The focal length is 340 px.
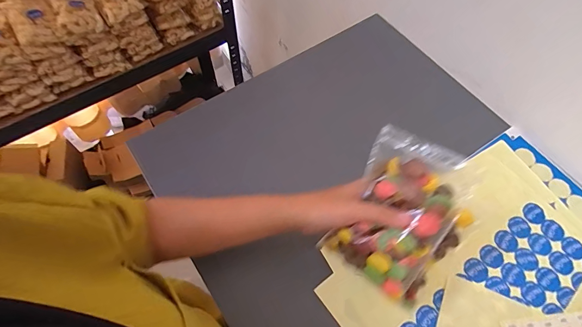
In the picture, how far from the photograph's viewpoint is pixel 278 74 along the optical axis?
2.213 feet

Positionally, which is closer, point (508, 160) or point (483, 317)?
point (483, 317)

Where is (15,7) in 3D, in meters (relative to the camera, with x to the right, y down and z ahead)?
(-0.573, -0.324, 0.716)

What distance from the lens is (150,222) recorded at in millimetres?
328

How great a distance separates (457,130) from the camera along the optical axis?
2.657 feet

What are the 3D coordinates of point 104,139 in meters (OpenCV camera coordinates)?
(-0.742, -0.096, 1.373)

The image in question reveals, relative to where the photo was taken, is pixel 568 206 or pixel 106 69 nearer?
pixel 568 206

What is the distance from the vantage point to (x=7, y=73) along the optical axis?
70.7cm

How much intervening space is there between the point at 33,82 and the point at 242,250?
0.640 metres

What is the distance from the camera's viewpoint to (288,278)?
1.583 feet

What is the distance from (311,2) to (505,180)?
78.2 centimetres

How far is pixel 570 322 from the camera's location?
401 millimetres

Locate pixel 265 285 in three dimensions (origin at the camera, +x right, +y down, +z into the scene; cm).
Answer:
(-3.6, 17.1, 48.2)

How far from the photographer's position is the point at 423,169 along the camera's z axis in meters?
0.323

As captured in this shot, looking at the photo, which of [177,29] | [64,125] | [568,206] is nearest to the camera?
[568,206]

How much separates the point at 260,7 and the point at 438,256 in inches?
44.65

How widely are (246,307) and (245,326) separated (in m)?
0.026

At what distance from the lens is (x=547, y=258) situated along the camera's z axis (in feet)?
1.445

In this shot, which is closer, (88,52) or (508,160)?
(508,160)

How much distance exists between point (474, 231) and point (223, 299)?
13.74 inches

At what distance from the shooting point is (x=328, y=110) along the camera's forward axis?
30.76 inches

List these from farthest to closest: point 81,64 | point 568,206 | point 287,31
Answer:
point 287,31, point 81,64, point 568,206

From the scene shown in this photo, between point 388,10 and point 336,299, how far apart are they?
0.896m
